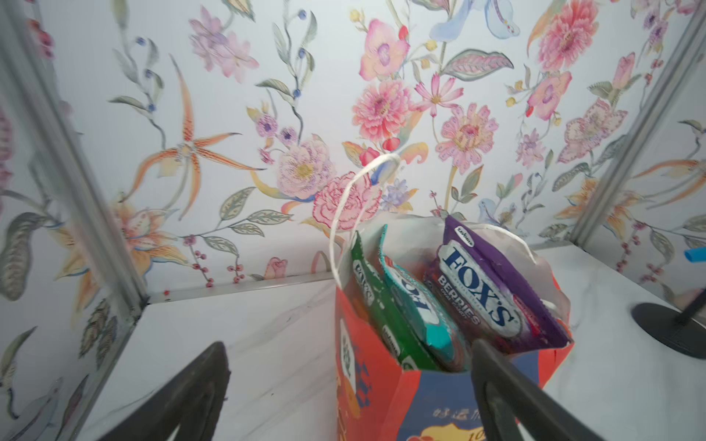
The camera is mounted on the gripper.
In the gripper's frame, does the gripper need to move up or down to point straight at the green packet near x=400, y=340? Shift down.
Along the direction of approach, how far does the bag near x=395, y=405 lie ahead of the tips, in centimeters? Looks like 2cm.
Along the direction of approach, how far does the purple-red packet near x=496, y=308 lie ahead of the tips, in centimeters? Looks like 10cm.
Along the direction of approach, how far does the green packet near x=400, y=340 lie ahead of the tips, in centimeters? Looks like 6cm.
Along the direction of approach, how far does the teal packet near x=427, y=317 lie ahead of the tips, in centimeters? Looks like 8cm.
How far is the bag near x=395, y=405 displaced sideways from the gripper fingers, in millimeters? Best guess: 28mm to the right.
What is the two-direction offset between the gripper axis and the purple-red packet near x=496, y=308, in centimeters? Move 13cm to the right and 8cm down.
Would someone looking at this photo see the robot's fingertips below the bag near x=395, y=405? No.
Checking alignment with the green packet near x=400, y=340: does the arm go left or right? Looks like right.
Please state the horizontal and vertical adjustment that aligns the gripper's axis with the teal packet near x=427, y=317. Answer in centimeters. You'd move 7cm to the right and 7cm down.
